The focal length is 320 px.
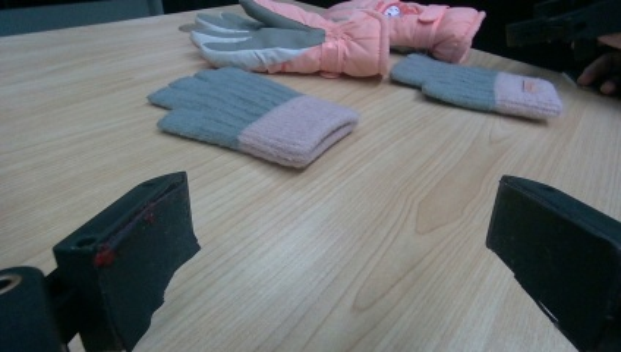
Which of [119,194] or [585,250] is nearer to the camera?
[585,250]

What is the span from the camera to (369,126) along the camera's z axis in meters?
0.255

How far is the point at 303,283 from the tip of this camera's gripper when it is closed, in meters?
0.051

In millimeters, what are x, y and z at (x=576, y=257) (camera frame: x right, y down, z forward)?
(55, 17, 65)

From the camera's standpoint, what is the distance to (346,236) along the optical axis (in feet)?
0.539

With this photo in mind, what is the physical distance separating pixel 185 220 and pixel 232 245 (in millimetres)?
71

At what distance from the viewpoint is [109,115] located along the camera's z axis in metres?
0.240

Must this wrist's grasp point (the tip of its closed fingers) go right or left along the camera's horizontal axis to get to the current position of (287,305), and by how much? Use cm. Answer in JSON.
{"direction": "left", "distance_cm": 1.9}

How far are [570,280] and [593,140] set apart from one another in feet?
0.901

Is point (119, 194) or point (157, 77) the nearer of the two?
point (119, 194)

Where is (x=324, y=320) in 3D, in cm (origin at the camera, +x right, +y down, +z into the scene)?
(0.6, 5.9, 12.9)

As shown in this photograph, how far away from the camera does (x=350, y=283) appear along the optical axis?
0.143m

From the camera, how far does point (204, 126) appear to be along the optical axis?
220 millimetres

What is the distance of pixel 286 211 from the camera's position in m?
0.175

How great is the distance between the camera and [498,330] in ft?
0.432

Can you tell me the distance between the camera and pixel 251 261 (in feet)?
0.487

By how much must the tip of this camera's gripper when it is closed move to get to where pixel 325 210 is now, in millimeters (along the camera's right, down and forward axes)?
(-1, 12, 65)

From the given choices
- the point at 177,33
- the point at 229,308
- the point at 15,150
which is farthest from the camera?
the point at 177,33

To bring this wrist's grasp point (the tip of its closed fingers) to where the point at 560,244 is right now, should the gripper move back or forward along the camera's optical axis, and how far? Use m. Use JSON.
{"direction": "back", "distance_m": 0.044}

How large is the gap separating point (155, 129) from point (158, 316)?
146 mm

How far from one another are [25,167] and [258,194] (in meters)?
0.140

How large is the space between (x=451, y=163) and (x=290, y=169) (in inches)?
4.48

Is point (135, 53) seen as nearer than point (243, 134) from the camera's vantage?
No

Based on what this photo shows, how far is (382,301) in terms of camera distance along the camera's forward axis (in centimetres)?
13.8

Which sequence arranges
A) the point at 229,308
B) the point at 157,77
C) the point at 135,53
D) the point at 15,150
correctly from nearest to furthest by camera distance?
1. the point at 229,308
2. the point at 15,150
3. the point at 157,77
4. the point at 135,53

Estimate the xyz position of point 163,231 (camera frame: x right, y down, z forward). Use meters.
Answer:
(-0.036, 0.013, 0.076)

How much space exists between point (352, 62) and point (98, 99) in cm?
22.3
